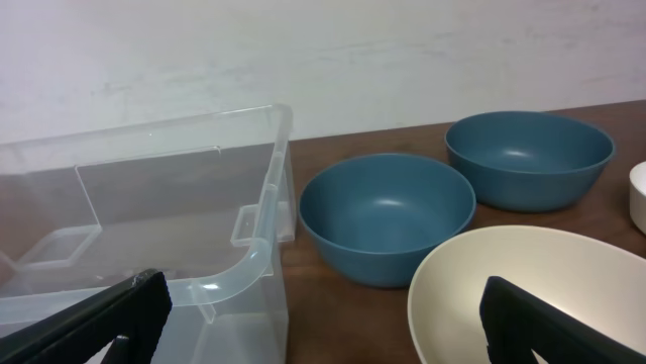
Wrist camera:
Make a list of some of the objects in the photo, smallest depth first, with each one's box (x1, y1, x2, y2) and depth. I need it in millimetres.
cream bowl: [408, 225, 646, 364], 226 mm
white cup: [630, 162, 646, 234], 320 mm
blue bowl: [300, 154, 475, 287], 386 mm
clear plastic container: [0, 105, 296, 364], 423 mm
blue bowl: [445, 111, 615, 212], 438 mm

